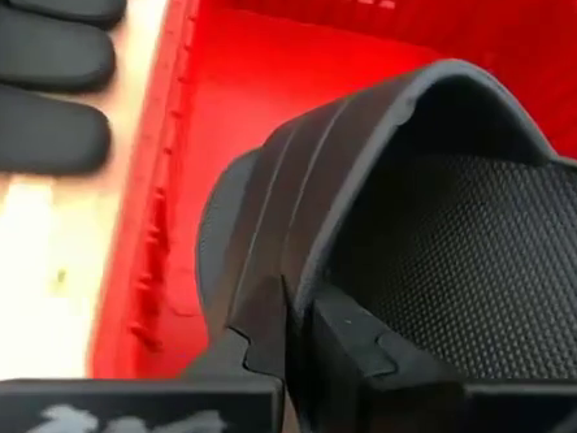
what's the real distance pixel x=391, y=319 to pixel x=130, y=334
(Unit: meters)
0.174 meters
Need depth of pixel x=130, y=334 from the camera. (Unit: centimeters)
25.5 centimeters
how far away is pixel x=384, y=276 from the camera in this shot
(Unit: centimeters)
15.8 centimeters
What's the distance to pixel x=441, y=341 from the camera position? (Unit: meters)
0.144 meters
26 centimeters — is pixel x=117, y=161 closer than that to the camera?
nope
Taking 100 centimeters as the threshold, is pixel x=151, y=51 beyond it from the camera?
nope
